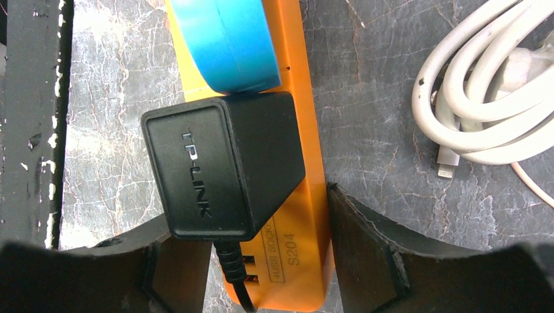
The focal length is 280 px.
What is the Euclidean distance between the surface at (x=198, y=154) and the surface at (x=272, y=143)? about 2.3 centimeters
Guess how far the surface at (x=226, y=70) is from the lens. about 6.1 centimeters
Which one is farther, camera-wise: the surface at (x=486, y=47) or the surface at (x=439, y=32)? the surface at (x=439, y=32)
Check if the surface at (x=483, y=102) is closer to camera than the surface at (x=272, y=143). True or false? false
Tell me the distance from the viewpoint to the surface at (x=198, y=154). about 6.6 centimeters
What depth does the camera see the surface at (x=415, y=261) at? about 5.5 centimeters
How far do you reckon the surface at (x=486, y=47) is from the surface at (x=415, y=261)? about 9.2 centimeters
